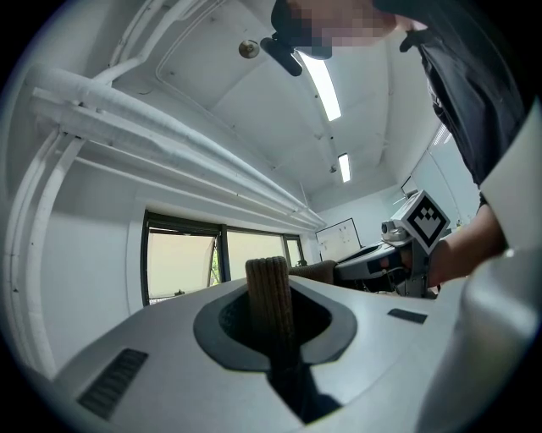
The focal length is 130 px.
Query: the camera and pixel column 382, row 160 more than 7.2 metres apart?
Result: No.
Query: Pixel column 341, row 107 is how far from the camera? In m, please.
Result: 1.73 metres.
Query: distance from camera to pixel column 334, row 139? In m, please.
Result: 2.45 metres.
